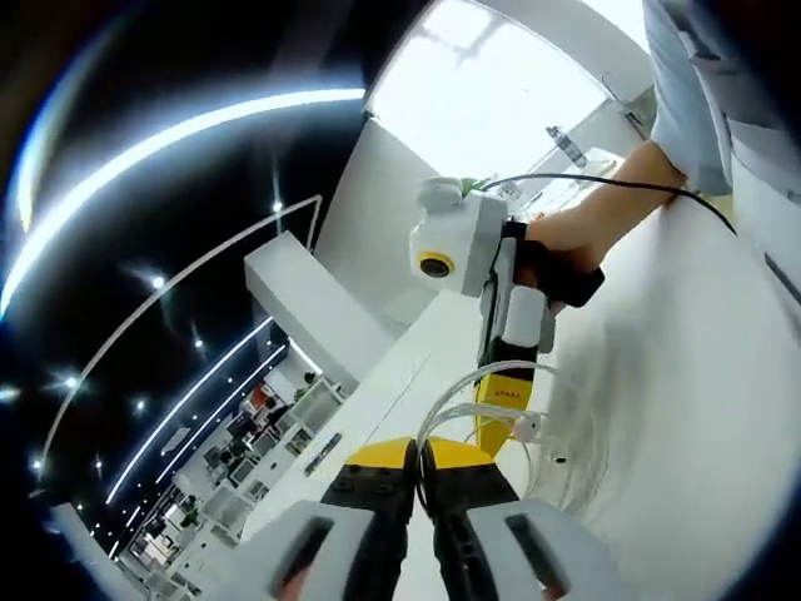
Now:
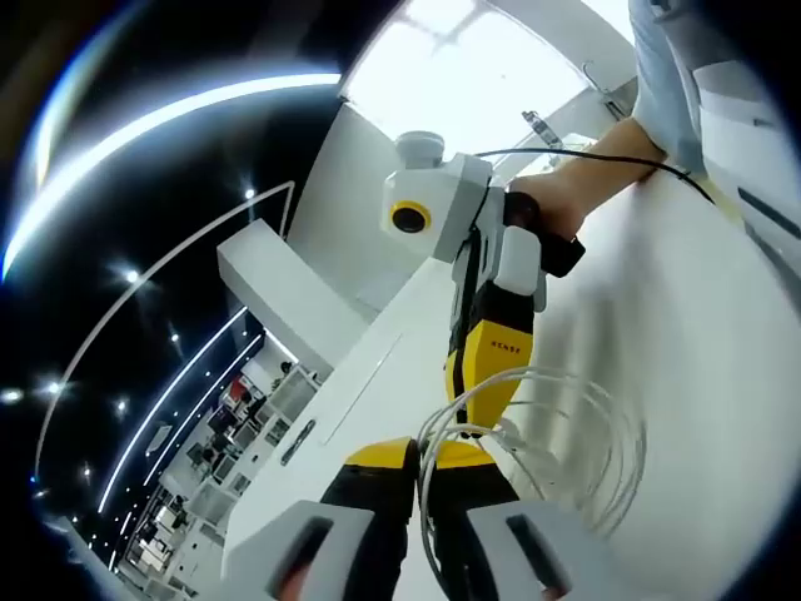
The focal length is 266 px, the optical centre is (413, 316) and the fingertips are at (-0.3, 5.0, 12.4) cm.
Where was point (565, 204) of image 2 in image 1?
[584, 242]
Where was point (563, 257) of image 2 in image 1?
[581, 290]
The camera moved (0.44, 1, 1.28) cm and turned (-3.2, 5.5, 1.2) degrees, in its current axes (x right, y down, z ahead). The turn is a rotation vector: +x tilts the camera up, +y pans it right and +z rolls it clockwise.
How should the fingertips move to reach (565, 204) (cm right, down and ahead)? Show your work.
Match in image 1: (584, 242)
Lens distortion: too large to triangulate
Estimated depth ≈ 15.4 cm
Right of the camera ≈ 10.7 cm
Down from the camera ≈ -7.9 cm
From the fingertips = (right, down, depth) − fingertips = (10.7, -7.9, 15.4) − (-0.3, 5.0, 12.4) = (11.0, -12.9, 3.0) cm
Would the fingertips close on that exact spot? no
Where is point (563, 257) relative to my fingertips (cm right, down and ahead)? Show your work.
Match in image 1: (581, 290)
Lens distortion: too large to triangulate
Estimated depth ≈ 16.7 cm
Right of the camera ≈ 10.9 cm
Down from the camera ≈ -4.3 cm
From the fingertips = (right, down, depth) − fingertips = (10.9, -4.3, 16.7) − (-0.3, 5.0, 12.4) = (11.2, -9.3, 4.3) cm
Would the fingertips close on that exact spot? no
